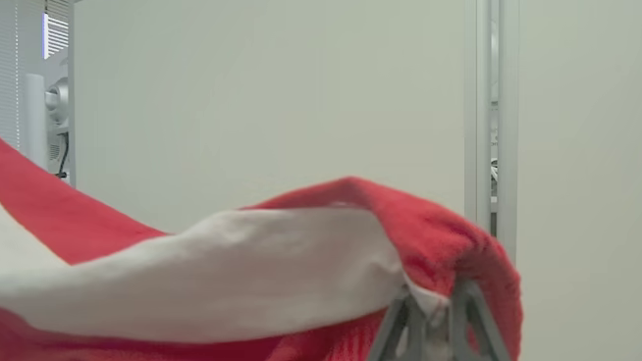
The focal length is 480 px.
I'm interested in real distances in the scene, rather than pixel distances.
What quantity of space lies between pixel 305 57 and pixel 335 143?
0.512 feet

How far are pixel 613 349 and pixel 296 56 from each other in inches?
26.32

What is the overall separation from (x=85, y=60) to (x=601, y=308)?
116.8 cm

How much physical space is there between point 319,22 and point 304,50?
0.05 meters

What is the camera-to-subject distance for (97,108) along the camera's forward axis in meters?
1.19

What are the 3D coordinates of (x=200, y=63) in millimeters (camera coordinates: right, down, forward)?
(-214, -212, 1005)

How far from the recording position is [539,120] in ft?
2.04

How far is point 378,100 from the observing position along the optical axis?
769 millimetres

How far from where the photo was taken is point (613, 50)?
1.861 ft

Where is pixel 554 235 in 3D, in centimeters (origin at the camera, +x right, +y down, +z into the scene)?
(30.9, 7.0, 60.1)

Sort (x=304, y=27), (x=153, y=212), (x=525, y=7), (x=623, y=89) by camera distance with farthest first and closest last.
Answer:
(x=153, y=212) → (x=304, y=27) → (x=525, y=7) → (x=623, y=89)

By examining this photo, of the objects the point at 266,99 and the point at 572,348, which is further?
the point at 266,99

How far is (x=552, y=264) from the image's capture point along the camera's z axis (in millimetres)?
599

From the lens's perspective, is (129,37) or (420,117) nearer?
(420,117)

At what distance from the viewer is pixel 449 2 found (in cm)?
70.9

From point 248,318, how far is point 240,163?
0.81 m

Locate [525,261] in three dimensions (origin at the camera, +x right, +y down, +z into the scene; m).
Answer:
(0.278, 0.108, 0.620)

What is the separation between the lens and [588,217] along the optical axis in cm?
57.3

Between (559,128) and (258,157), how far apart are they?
1.681 feet

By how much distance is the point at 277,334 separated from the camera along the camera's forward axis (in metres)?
0.13

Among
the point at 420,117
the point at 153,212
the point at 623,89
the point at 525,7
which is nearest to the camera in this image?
the point at 623,89

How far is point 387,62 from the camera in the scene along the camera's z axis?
0.76m

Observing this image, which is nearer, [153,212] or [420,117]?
[420,117]
